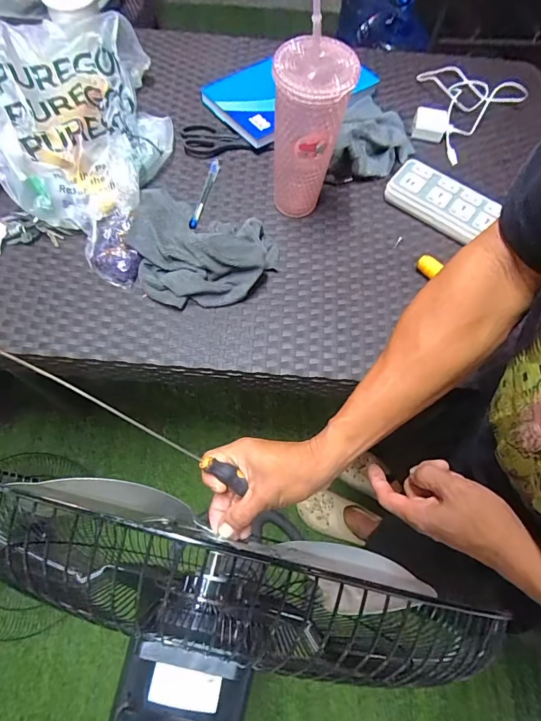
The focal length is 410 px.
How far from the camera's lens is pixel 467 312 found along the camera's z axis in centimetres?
34.5

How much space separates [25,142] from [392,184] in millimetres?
556

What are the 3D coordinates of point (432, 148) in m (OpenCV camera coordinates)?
(0.286, -0.373, 0.766)

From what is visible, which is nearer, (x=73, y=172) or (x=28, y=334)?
(x=28, y=334)

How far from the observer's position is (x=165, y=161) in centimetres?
69.8

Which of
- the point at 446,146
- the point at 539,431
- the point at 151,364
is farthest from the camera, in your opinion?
the point at 446,146

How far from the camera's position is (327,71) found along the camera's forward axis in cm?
49.9

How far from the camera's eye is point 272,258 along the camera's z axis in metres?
0.638

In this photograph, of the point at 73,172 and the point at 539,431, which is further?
the point at 73,172

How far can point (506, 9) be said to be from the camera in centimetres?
134.3

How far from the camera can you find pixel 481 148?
2.505ft

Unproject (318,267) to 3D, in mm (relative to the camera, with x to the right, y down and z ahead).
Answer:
(72, -140, 642)

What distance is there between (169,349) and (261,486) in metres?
0.277

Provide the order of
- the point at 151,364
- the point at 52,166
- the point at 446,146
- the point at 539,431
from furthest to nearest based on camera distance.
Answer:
the point at 446,146
the point at 52,166
the point at 151,364
the point at 539,431

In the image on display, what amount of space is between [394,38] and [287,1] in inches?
40.53

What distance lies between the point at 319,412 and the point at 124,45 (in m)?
0.963

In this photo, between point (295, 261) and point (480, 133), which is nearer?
point (295, 261)

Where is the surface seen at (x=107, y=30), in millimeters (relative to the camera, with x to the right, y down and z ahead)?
(-253, -505, 656)

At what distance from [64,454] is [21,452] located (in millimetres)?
112

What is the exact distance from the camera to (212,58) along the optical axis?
2.686ft

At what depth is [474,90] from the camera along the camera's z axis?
2.663 feet

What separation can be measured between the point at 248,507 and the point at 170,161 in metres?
0.600

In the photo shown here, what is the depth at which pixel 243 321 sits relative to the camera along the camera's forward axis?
1.939ft
